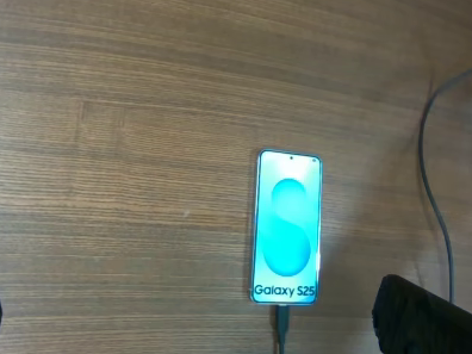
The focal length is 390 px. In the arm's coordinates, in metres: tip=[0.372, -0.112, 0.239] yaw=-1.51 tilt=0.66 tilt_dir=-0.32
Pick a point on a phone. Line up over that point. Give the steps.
Phone: pixel (289, 178)
Going straight down, the gripper lands at: (108, 240)
Offset right in the image: about 0.173 m
Offset up in the image: about 0.060 m
Image right, in the arm's axes = (cos(yaw), sin(yaw)) = (cos(-1.51), sin(-1.51)) = (0.061, -0.998)
Image up, in the arm's axes = (-sin(yaw), cos(yaw)) = (0.998, 0.061)
Move = offset right * image right + offset up * image up = 0.173 * (0.061, -0.998) + 0.060 * (0.998, 0.061) = (0.070, -0.169) m
Goal = tip + move = (0.372, -0.112) + (0.070, -0.169) = (0.442, -0.281) m
Distance to move = sqrt(0.070^2 + (-0.169)^2) = 0.183 m
Lined up to begin with (within 0.02 m)? 0.183 >= 0.02, so no
